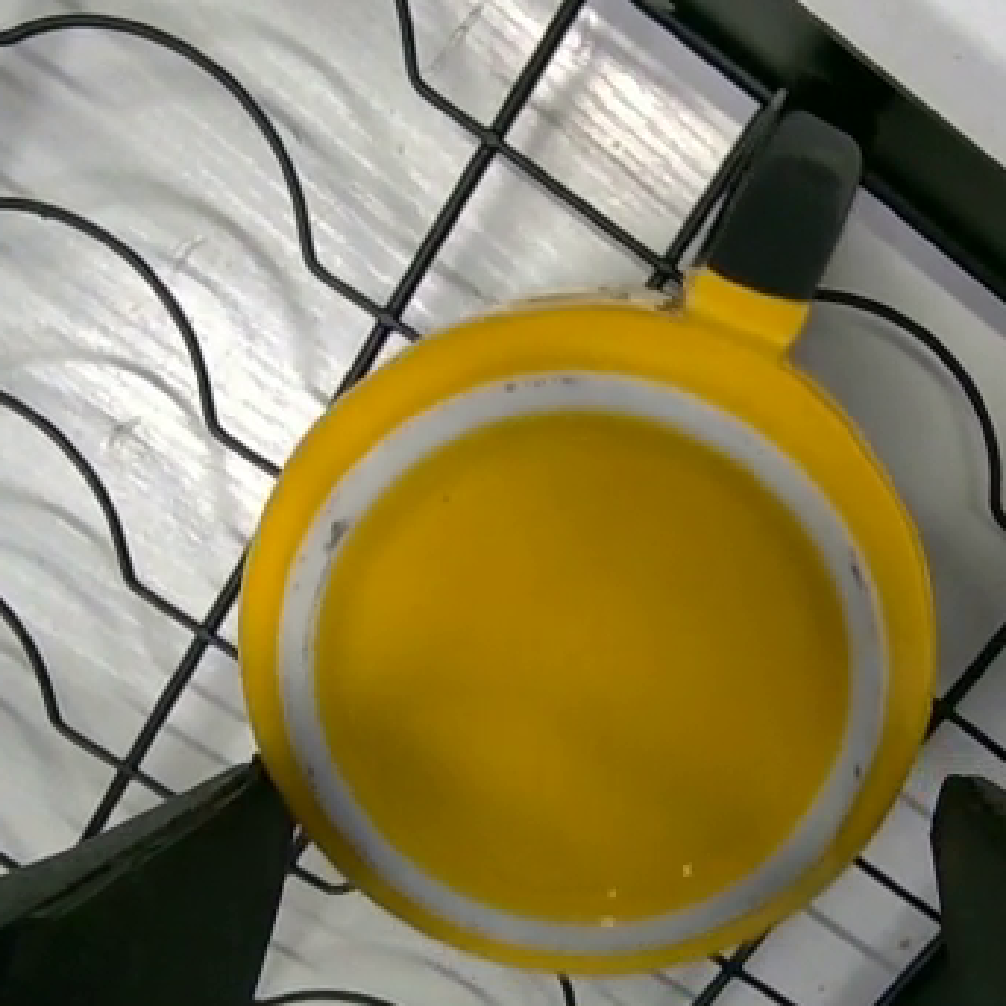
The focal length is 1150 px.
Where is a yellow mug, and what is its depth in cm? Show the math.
Location: (585, 643)
Edge pixels: (296, 817), (876, 462)
Apparent span = sqrt((876 - 296)**2 + (817 - 462)**2) = 680 px
True span ~ 8.0 cm
Depth = focal length * true span / apparent span = 1150 * 8.0 / 680 = 13.5 cm
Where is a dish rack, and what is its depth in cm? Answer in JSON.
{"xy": [24, 365], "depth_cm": 23.1}
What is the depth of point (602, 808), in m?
0.14
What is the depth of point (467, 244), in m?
0.22
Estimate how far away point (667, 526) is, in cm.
13.0
